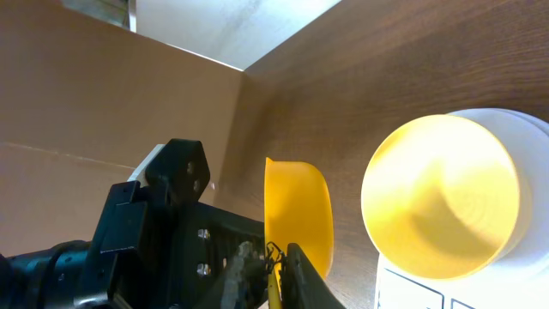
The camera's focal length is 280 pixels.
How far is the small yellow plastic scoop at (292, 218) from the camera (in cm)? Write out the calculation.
True span ≈ 2.9 cm
Edges: (265, 218), (332, 218)
Span in pixels = 332 - 265 = 67 px
Depth = focal length × true span / span in pixels = 280 × 2.9 / 67 = 12.1 cm
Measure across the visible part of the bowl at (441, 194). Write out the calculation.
True span ≈ 11.7 cm
Edges: (371, 238), (511, 156)
Span in pixels = √((511 - 371)² + (238 - 156)²) = 162 px
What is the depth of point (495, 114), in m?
0.215
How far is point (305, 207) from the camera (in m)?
0.118
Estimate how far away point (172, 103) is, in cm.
90.3
